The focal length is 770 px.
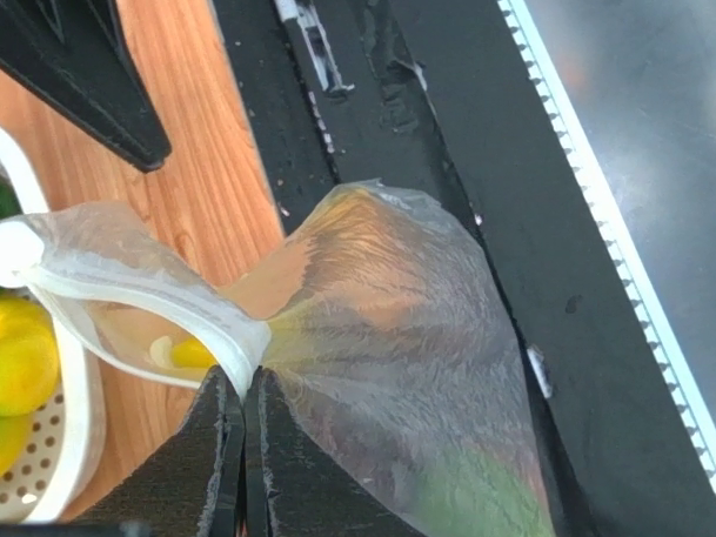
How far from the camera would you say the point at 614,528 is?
37.4 cm

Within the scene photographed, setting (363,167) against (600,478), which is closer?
(600,478)

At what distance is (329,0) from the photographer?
1.509ft

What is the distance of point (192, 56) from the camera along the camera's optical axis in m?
0.463

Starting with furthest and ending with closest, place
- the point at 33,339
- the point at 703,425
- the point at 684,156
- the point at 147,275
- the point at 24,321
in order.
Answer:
the point at 684,156 > the point at 703,425 > the point at 24,321 > the point at 33,339 > the point at 147,275

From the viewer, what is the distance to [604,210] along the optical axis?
1.353 ft

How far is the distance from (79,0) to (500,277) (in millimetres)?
279

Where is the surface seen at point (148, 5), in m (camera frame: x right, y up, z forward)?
(-0.134, 0.167, 0.475)

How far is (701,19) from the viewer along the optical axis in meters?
0.432

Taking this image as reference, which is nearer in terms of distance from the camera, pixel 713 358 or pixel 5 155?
pixel 5 155

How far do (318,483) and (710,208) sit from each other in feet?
1.205

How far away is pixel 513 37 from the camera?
1.442 ft

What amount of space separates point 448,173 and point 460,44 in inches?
2.99

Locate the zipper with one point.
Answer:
(106, 281)

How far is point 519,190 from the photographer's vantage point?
41.8 centimetres

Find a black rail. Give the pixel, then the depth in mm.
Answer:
(406,95), 440 mm

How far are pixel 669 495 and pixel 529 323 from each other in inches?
3.99

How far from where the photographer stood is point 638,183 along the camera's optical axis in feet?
1.359

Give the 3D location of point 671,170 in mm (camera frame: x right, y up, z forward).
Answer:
(157, 49, 414)
